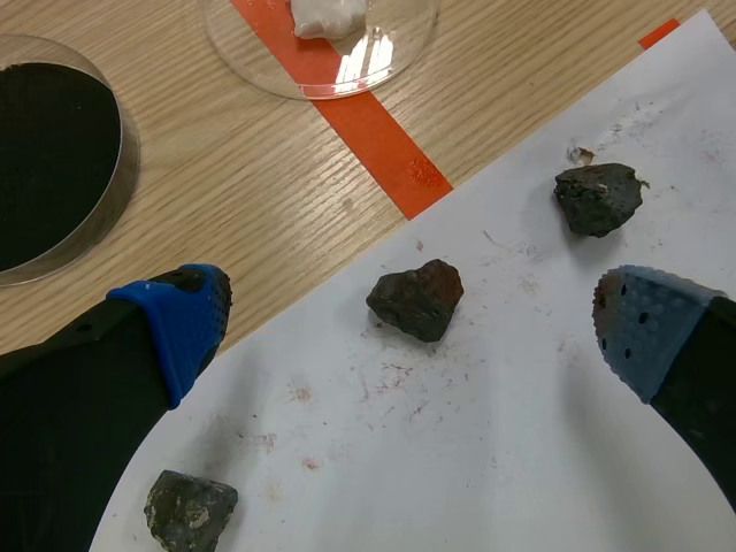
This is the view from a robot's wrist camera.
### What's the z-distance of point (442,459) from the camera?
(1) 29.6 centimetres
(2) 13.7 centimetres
2

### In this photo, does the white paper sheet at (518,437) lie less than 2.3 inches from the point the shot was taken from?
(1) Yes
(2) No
2

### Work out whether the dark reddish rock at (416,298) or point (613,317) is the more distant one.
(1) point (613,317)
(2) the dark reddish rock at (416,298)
2

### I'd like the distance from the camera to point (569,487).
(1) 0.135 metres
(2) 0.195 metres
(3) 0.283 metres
1

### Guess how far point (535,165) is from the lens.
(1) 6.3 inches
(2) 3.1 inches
1

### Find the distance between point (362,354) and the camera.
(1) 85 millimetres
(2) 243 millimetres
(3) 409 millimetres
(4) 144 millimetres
4

